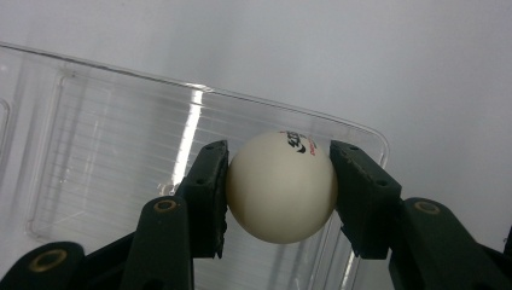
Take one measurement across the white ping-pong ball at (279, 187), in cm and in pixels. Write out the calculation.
Actual span ~ 3.3 cm
Endpoints: (226, 187), (337, 187)
Span in the image = 337 - 226 = 111 px
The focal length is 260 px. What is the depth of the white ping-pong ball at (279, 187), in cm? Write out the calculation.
Depth = focal length * actual span / span in the image = 260 * 3.3 / 111 = 7.7 cm
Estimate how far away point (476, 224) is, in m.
0.198
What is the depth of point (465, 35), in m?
0.194
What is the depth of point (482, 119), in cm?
19.5
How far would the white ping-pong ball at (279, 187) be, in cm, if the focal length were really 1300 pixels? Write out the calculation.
Depth = focal length * actual span / span in the image = 1300 * 3.3 / 111 = 38.6 cm
